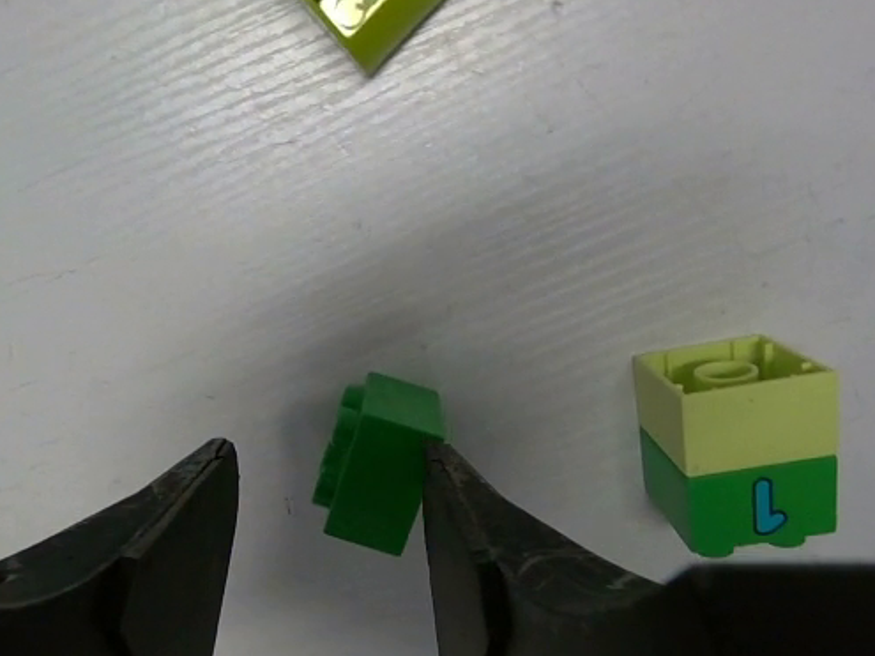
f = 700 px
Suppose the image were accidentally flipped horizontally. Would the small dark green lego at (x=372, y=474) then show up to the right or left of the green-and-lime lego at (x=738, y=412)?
right

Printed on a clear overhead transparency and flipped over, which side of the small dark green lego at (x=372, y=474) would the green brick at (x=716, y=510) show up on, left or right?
left

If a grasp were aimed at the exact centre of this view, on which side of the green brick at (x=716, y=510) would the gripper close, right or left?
left

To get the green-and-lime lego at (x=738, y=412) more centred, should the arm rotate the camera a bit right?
yes

